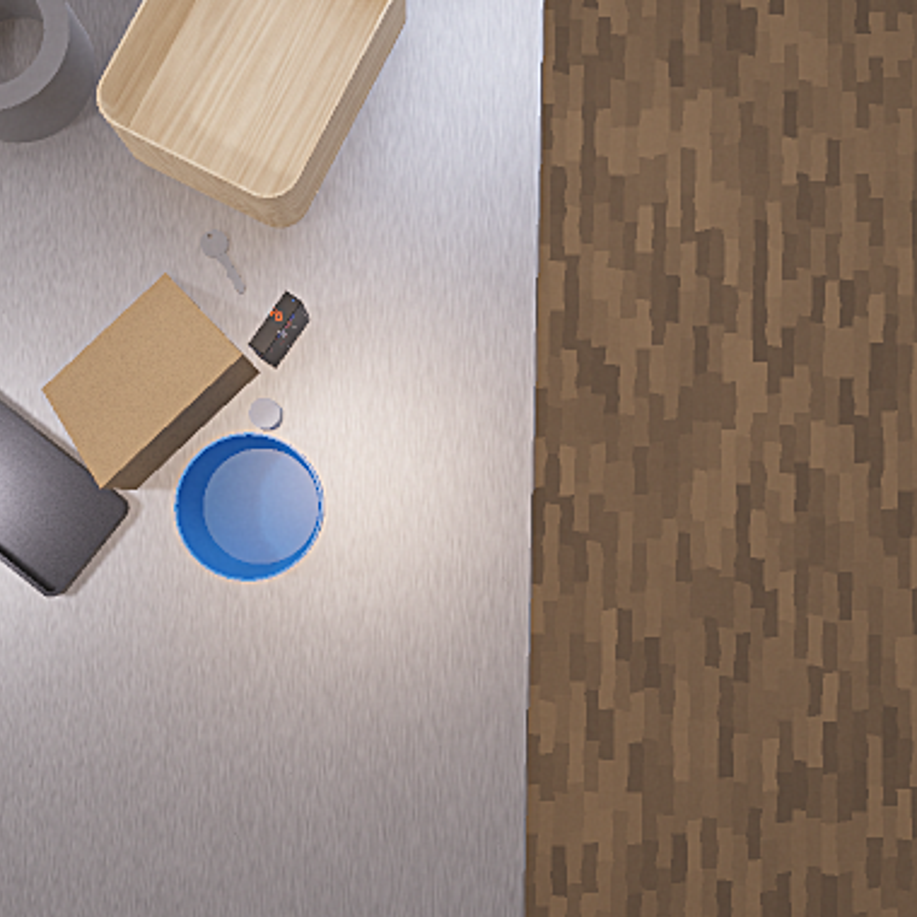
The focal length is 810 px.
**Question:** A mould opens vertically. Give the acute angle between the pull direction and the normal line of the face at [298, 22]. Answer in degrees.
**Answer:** 0°.

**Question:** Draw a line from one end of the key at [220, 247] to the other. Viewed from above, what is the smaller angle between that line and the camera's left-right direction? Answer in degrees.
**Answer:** 51°.

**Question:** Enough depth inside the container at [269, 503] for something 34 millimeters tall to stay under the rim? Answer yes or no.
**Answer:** Yes.

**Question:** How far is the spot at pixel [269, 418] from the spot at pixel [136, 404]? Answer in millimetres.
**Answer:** 87 millimeters.

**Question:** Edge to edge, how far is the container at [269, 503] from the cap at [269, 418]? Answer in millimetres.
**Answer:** 7 millimeters.

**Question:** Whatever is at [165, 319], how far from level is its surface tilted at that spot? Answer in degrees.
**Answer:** 35°.

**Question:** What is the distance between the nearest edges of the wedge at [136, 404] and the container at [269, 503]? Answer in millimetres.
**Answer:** 22 millimeters.

